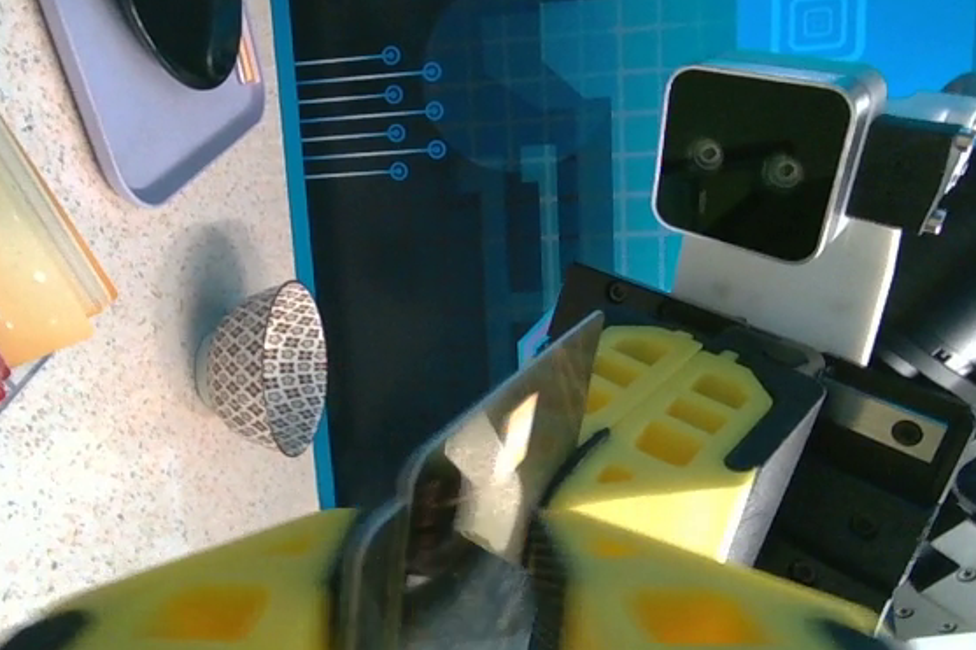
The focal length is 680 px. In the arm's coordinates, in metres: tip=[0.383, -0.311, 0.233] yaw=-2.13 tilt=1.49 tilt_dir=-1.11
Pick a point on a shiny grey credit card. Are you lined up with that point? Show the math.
Shiny grey credit card: at (531, 430)
Going straight down, the gripper lands at: (449, 542)
Error right in the picture ≈ 0.005 m
Error up in the picture ≈ 0.017 m
Picture right, in the arm's axes = (cos(yaw), sin(yaw)) = (cos(-2.13), sin(-2.13)) = (-0.531, -0.848)
Picture up, in the arm's axes = (-sin(yaw), cos(yaw)) = (0.848, -0.531)
Move = error right · picture right + error up · picture up = 0.005 · (-0.531, -0.848) + 0.017 · (0.848, -0.531) = (0.012, -0.013) m
New position = tip + move = (0.383, -0.311) + (0.012, -0.013) = (0.395, -0.324) m
Length of the move = √(0.012² + (-0.013)²) = 0.018 m
Lined up (within 0.02 m)? 0.018 < 0.02, so yes
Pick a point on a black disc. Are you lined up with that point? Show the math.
Black disc: at (160, 13)
Going straight down, the gripper lands at: (449, 542)
Error right in the picture ≈ 0.122 m (measured in the arm's xy plane; from this camera angle, the point appears left of the landing spot)
Error up in the picture ≈ 0.317 m
Picture right, in the arm's axes = (cos(yaw), sin(yaw)) = (cos(-2.13), sin(-2.13)) = (-0.531, -0.848)
Picture up, in the arm's axes = (-sin(yaw), cos(yaw)) = (0.848, -0.531)
Move = error right · picture right + error up · picture up = 0.122 · (-0.531, -0.848) + 0.317 · (0.848, -0.531) = (0.204, -0.272) m
New position = tip + move = (0.383, -0.311) + (0.204, -0.272) = (0.587, -0.583) m
Length of the move = √(0.204² + (-0.272)²) = 0.340 m
Lined up (within 0.02 m)? 0.340 ≥ 0.02, so no
